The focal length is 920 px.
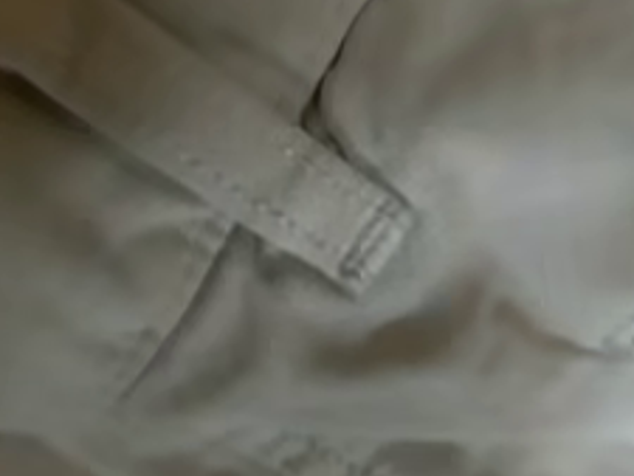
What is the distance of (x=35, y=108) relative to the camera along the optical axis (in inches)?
4.04

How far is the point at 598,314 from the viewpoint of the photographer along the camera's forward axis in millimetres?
122

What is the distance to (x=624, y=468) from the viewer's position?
0.486ft

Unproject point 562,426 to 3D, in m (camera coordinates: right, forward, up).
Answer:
(0.037, 0.139, -0.029)

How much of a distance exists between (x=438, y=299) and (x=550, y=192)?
19 millimetres

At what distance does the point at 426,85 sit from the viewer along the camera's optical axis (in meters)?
0.103

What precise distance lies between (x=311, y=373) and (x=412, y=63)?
0.041 m

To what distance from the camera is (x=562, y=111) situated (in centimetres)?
10.3

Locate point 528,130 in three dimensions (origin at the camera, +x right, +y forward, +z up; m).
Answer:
(0.023, 0.104, 0.012)

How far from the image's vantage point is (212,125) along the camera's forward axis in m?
0.102

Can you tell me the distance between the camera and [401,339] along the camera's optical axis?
0.118m

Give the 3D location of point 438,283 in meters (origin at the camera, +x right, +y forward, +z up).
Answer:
(0.015, 0.114, -0.006)

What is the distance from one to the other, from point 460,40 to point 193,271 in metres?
0.040

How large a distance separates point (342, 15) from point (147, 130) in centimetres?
2.5

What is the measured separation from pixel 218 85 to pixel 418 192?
0.026 metres

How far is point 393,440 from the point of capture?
137 mm

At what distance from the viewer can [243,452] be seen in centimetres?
13.3

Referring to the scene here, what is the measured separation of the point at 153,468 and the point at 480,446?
0.050 m
